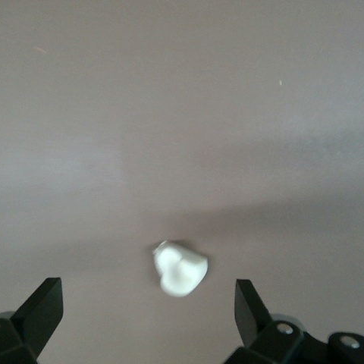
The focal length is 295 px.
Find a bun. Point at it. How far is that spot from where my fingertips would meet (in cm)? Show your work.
Where the fingertips would meet: at (148, 296), depth ≈ 16.4 cm
Bun: at (180, 267), depth ≈ 32.3 cm
Forward = object depth − fingertip depth = 32.3 − 16.4 = 15.9 cm
Right of the fingertips ≈ 2.5 cm
Down from the fingertips ≈ 2.8 cm
Total distance = √(forward² + right² + down²) = √(15.9² + 2.5² + 2.8²) = 16.3 cm
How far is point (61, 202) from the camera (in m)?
0.350
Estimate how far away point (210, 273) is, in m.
0.349
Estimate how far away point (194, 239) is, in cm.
34.6
